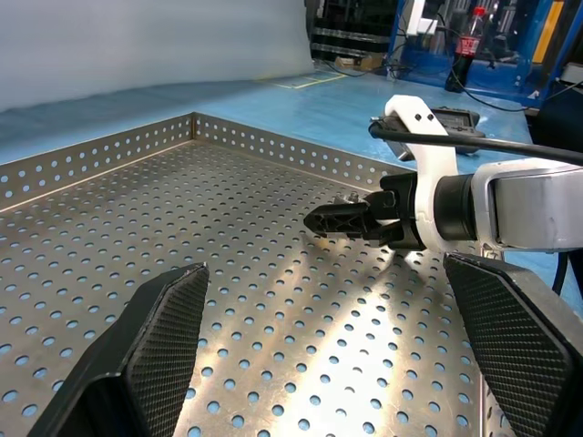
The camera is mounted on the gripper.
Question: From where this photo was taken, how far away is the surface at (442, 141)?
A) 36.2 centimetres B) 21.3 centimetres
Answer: B) 21.3 centimetres

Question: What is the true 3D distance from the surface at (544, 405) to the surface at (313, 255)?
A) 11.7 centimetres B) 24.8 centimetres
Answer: B) 24.8 centimetres

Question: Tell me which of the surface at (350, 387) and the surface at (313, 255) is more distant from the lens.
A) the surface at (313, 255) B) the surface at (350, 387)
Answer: A) the surface at (313, 255)

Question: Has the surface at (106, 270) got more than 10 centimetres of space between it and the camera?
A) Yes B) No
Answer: A) Yes

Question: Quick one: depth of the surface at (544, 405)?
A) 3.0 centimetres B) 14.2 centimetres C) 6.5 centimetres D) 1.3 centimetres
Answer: C) 6.5 centimetres

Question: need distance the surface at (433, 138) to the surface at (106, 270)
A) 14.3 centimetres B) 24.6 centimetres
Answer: B) 24.6 centimetres

